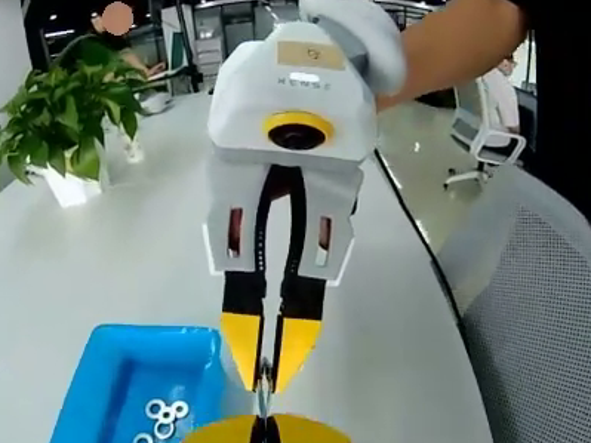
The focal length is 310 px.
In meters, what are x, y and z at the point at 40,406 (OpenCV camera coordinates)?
(-0.254, 0.175, 0.191)

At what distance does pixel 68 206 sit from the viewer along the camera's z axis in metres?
0.548

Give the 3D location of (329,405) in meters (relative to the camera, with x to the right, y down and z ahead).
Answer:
(0.031, 0.147, 0.221)

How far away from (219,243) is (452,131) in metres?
2.264

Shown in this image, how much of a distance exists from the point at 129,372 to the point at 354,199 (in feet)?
0.821

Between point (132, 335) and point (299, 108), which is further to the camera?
point (132, 335)

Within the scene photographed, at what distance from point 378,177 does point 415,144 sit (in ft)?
8.659

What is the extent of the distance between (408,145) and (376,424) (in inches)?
116.65

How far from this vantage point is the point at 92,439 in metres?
0.169

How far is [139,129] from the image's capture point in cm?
101.6

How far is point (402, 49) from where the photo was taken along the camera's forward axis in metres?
0.117

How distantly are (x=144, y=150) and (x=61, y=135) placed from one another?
1.170 ft

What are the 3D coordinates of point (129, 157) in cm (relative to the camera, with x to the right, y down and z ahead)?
(-41.3, -17.7, 70.5)

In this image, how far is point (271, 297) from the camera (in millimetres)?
324

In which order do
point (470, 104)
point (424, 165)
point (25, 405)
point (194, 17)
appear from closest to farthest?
1. point (25, 405)
2. point (470, 104)
3. point (424, 165)
4. point (194, 17)

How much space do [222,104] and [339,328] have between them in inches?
9.47

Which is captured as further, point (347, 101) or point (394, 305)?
point (394, 305)

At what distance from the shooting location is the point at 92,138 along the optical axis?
0.461m

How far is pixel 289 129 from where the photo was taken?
0.116 meters

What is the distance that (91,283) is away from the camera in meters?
0.346

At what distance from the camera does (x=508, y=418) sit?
0.195m

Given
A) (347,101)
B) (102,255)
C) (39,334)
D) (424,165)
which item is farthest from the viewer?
(424,165)

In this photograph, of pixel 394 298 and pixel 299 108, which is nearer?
pixel 299 108
